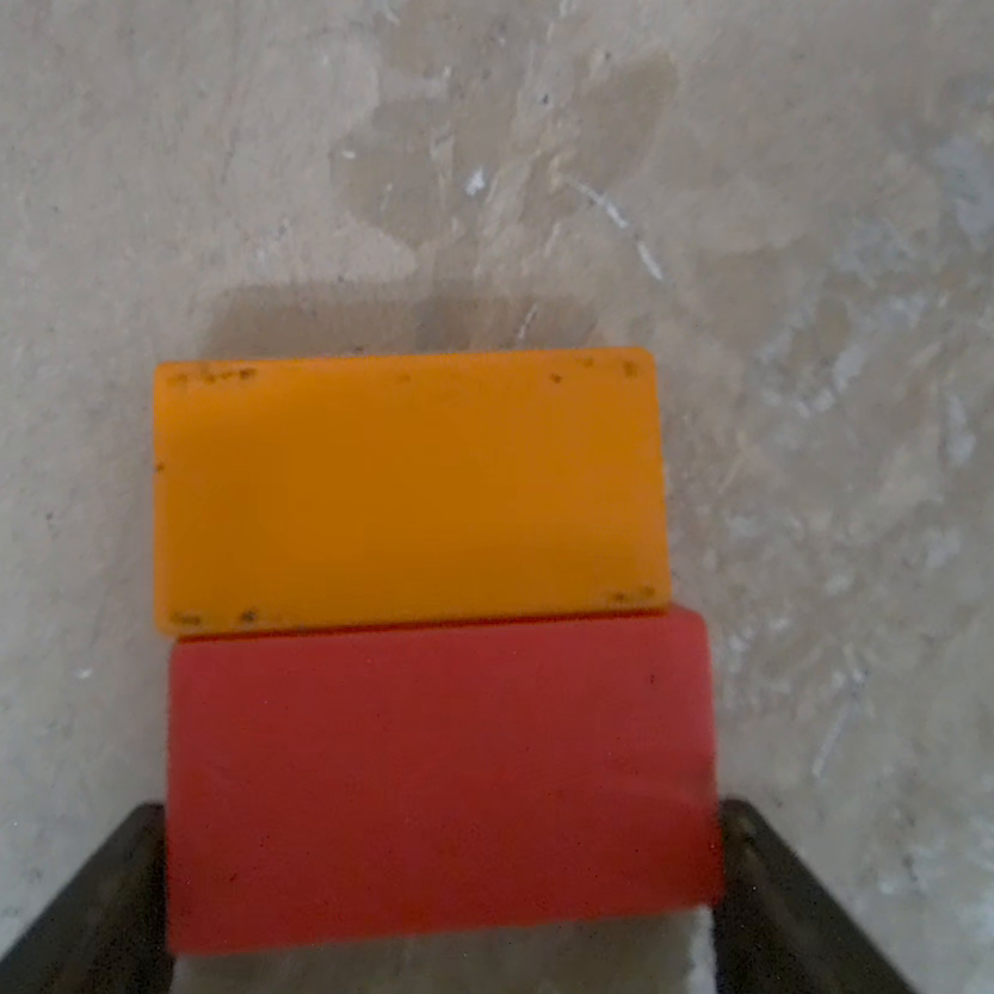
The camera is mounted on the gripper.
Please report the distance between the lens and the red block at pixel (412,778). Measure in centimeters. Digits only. 8.6
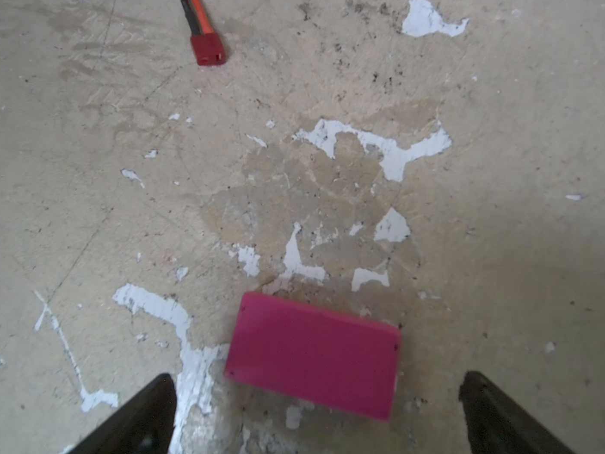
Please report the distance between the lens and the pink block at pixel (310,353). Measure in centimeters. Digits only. 10.5
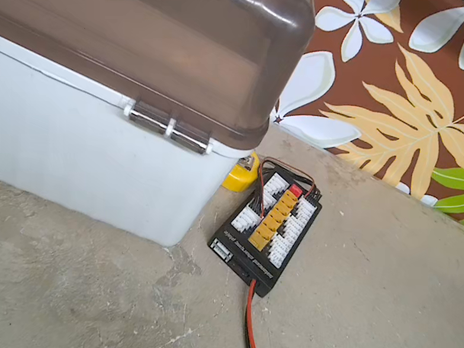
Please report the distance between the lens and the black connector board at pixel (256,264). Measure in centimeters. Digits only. 35.5
